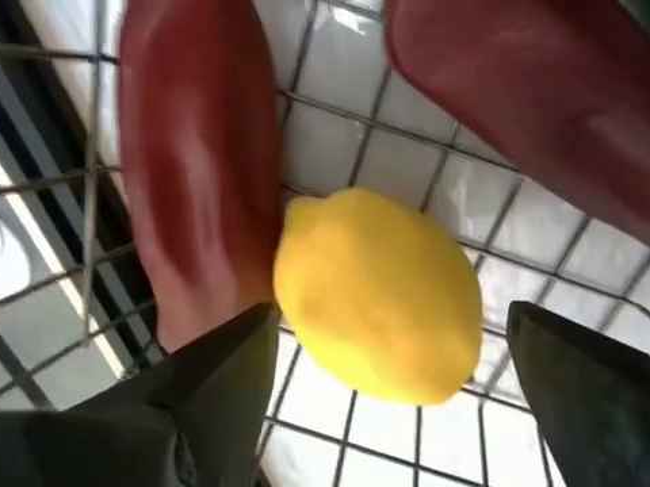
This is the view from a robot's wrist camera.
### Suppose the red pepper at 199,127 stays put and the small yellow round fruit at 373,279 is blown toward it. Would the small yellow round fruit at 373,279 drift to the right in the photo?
no

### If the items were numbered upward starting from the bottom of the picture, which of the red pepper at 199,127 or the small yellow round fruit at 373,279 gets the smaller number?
the small yellow round fruit

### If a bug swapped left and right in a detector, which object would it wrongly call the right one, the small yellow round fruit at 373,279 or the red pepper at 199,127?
the red pepper

